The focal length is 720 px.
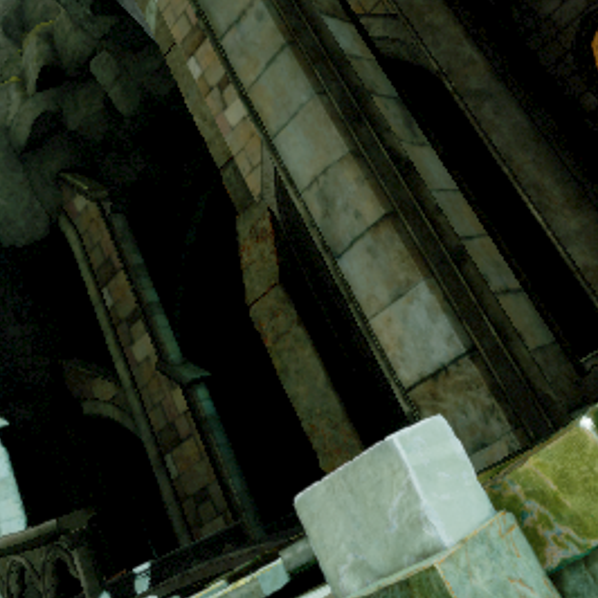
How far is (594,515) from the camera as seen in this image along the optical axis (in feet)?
8.45

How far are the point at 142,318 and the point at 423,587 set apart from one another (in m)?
19.3

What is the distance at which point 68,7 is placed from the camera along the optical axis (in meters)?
17.1

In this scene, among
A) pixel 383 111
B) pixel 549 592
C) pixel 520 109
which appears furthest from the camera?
pixel 520 109

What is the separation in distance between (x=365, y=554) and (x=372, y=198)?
215 cm

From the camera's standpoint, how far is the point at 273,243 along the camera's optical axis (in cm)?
1006

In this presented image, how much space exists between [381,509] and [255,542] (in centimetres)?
787

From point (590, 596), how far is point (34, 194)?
2361cm

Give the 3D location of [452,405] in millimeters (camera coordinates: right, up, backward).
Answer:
(851, -553, -4098)

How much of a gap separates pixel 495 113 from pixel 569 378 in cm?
360

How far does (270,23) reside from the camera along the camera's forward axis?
4.67m

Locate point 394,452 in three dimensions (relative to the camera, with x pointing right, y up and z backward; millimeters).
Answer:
(338, -516, -2647)

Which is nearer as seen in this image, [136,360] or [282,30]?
[282,30]

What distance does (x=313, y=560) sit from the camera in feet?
15.4

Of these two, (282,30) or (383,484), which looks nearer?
(383,484)

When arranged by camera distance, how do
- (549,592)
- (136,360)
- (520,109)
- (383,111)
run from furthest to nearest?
1. (136,360)
2. (520,109)
3. (383,111)
4. (549,592)

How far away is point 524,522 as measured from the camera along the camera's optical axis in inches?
108

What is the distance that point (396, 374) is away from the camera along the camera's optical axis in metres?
4.40

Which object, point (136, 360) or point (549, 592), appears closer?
point (549, 592)

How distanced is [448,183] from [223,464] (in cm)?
1612

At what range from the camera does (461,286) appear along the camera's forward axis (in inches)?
163

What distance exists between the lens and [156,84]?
62.5ft

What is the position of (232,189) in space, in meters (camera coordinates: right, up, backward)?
(-1.03, 1.76, -11.08)
